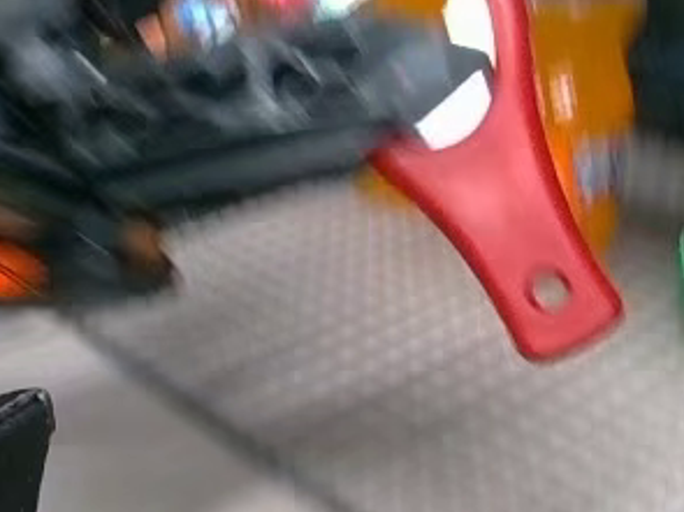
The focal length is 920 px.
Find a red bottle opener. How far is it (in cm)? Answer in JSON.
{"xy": [471, 170], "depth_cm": 15.3}
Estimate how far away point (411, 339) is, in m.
0.344
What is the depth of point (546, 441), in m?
0.288
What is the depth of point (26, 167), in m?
0.153
